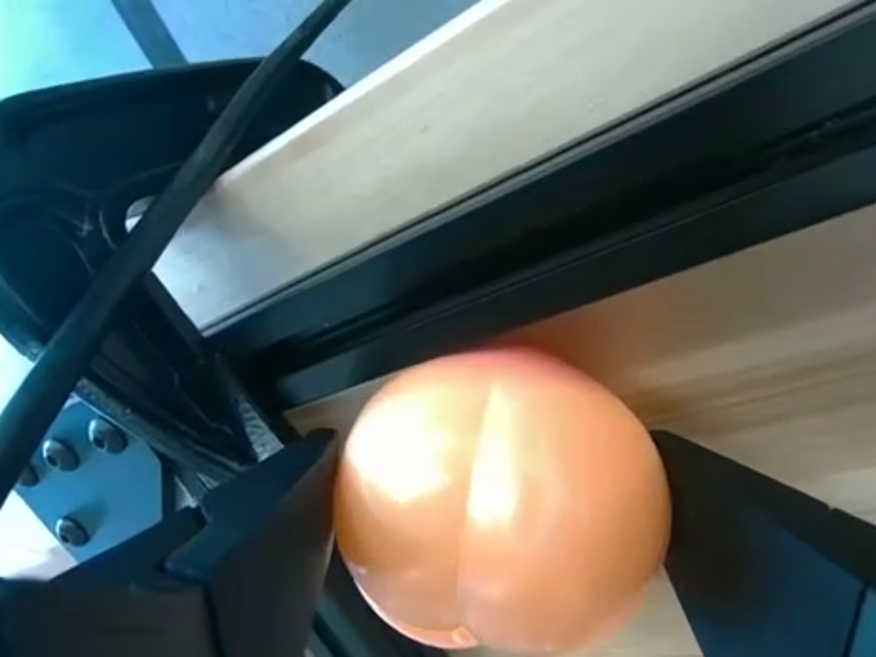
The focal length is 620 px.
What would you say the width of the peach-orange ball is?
0.051 meters.
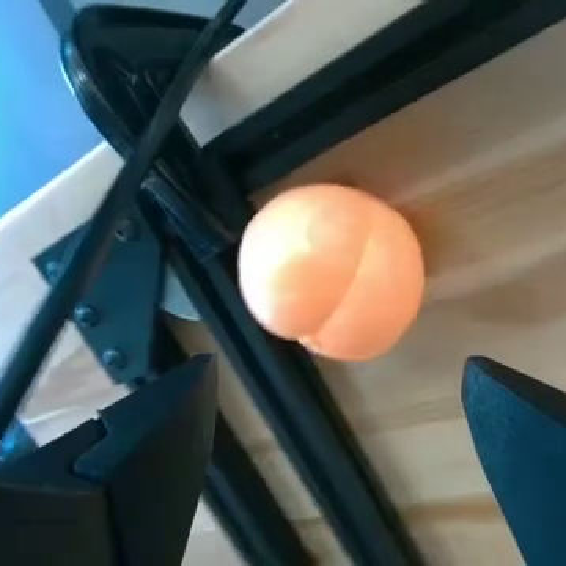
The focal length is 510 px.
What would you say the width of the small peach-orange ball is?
0.053 meters.
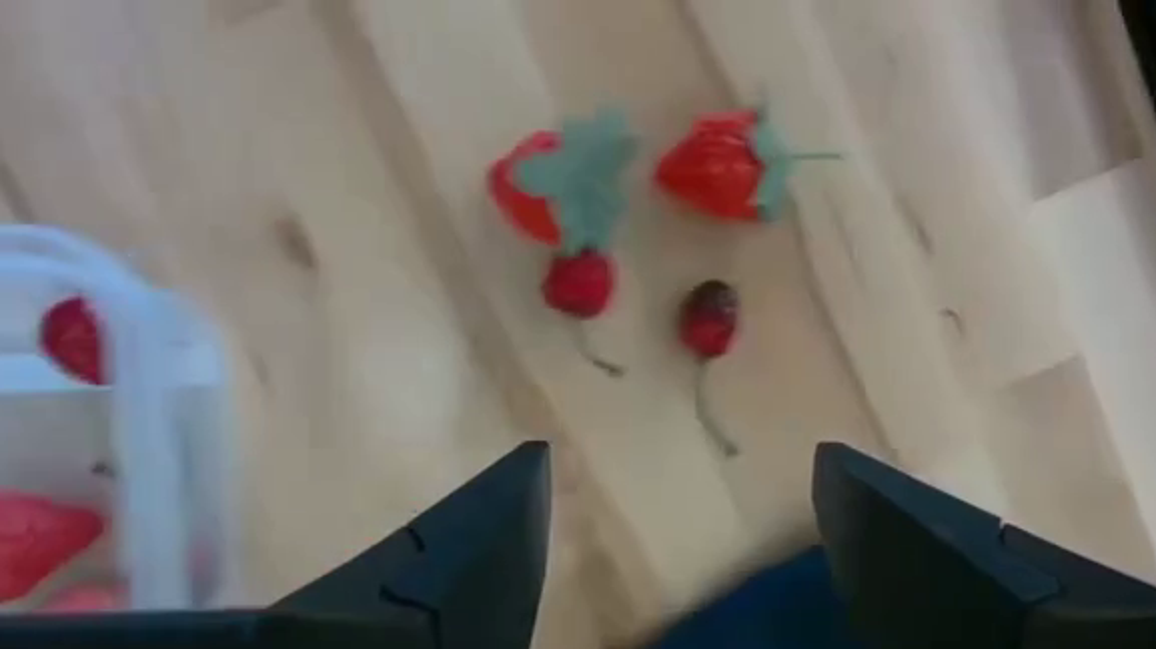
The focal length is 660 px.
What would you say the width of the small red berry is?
0.021 meters.
